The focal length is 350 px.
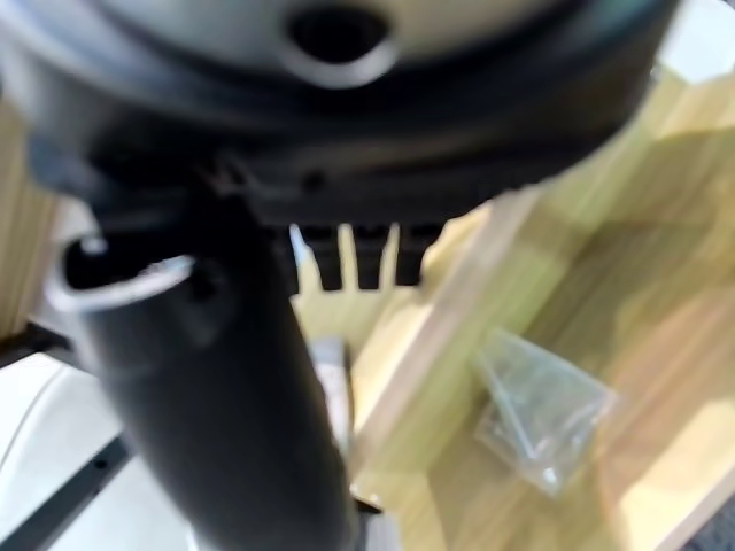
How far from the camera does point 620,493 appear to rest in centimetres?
21.1

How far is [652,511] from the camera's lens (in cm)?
18.9

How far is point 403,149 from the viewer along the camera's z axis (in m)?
0.049

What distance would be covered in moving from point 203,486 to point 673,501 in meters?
0.244

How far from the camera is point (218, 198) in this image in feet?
0.181

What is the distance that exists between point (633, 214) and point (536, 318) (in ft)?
0.448

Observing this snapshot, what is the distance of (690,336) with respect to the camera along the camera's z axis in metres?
0.217

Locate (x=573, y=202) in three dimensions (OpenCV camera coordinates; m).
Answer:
(0.220, -0.091, 0.362)

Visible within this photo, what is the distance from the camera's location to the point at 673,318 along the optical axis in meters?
0.236

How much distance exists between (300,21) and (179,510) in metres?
0.089

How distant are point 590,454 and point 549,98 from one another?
0.930 ft

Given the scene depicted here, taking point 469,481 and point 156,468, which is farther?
point 469,481

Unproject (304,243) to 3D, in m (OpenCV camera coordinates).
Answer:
(-0.021, -0.015, 0.118)

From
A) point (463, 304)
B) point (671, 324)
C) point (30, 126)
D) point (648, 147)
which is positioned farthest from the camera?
point (648, 147)

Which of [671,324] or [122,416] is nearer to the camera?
[122,416]

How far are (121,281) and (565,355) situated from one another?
351 mm

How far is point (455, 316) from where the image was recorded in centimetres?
15.4

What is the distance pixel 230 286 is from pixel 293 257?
0.061 meters

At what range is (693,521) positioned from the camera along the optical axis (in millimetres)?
177

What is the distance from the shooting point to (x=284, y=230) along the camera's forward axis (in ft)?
0.314

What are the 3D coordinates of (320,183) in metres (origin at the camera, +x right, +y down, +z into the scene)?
(-0.007, -0.017, 0.056)

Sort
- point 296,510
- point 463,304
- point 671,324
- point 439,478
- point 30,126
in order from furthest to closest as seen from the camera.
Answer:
point 439,478
point 671,324
point 463,304
point 296,510
point 30,126

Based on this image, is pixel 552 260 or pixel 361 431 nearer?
pixel 361 431
